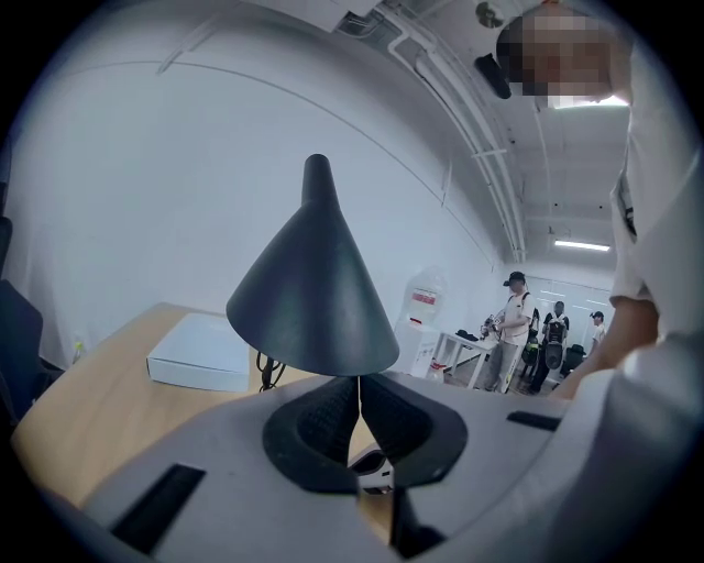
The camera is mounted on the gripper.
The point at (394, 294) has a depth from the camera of 1.36 m.
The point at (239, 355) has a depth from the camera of 0.37 m.
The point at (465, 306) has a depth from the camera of 2.24 m.
